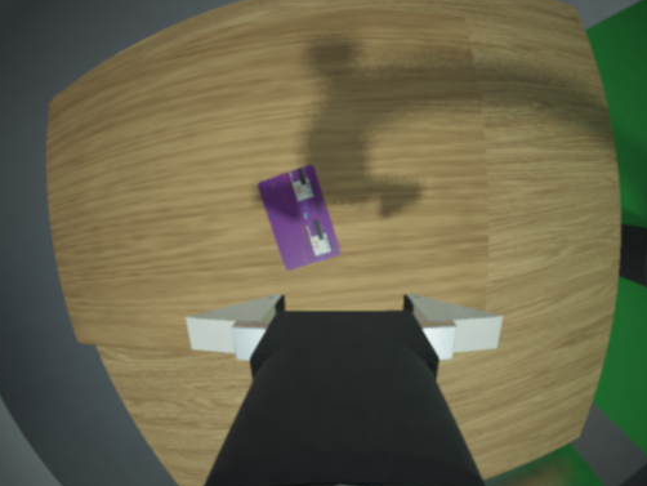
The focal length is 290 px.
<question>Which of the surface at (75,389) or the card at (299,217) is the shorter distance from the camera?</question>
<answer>the card at (299,217)</answer>
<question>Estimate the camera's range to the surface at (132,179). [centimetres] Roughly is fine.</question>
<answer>27 cm</answer>
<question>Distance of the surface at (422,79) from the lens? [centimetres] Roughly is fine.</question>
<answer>24 cm</answer>
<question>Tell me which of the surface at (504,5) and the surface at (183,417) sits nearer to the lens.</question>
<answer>the surface at (504,5)</answer>
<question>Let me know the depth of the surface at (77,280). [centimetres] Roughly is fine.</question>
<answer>29 cm</answer>
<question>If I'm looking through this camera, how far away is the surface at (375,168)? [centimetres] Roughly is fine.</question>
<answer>25 cm</answer>
